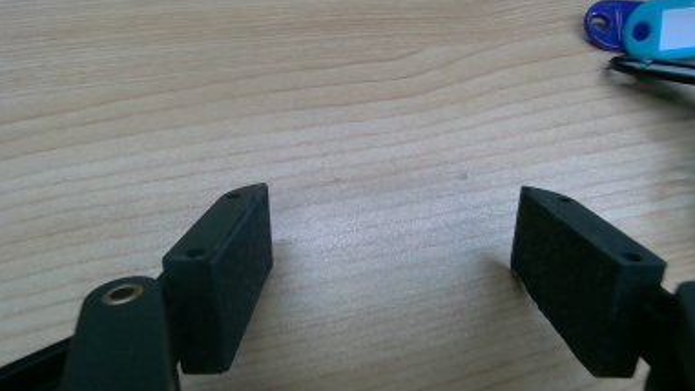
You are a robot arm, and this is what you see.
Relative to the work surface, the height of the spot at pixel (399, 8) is 0.0 centimetres.
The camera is 10.3 centimetres above the work surface.
